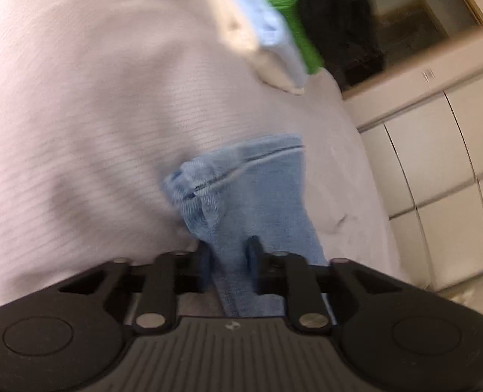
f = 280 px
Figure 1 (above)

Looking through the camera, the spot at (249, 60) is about 30.5 cm away.
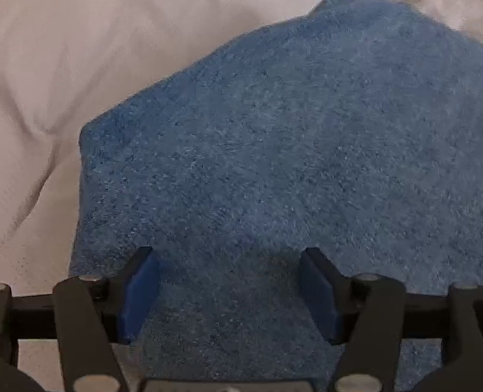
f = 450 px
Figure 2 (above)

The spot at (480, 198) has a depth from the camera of 16.4 cm.
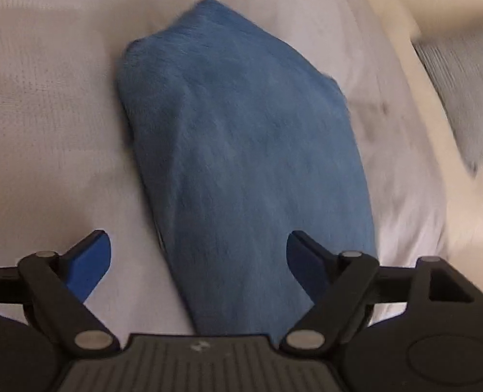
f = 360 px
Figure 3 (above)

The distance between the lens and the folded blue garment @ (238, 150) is 23.1 cm.
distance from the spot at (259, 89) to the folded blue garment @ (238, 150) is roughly 5.3 cm
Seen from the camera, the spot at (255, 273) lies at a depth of 21.9 cm.
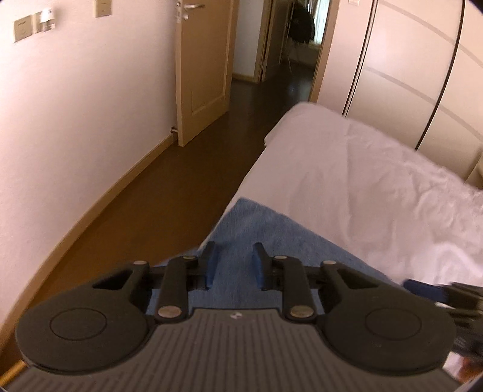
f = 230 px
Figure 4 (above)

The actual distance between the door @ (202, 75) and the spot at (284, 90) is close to 168.3 cm.
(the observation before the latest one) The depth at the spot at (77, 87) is 19.2 cm.
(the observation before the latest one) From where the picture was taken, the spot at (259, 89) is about 25.3 cm away.
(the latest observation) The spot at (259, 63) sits 275.8 cm from the camera.
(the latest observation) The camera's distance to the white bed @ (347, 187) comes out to 55.7 cm.
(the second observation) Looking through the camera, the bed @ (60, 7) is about 30.1 cm away.
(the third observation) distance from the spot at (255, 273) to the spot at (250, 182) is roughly 5.8 cm
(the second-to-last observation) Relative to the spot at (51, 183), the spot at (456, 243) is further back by 73.2 cm.
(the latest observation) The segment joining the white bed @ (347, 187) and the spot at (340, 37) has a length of 148.2 cm.
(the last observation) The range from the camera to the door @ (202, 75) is 152.2 cm.
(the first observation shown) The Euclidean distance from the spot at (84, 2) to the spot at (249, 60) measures 21.9 cm.
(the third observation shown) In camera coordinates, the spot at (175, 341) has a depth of 6.4 cm.
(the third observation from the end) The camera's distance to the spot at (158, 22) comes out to 29.5 cm.
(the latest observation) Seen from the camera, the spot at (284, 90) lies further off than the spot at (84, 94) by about 206.2 cm.
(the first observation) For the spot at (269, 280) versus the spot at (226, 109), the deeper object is the spot at (226, 109).
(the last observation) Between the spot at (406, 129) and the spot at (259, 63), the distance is 211.9 cm.
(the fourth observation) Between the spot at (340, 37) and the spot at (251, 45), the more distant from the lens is the spot at (251, 45).
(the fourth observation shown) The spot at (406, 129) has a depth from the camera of 153.0 cm.
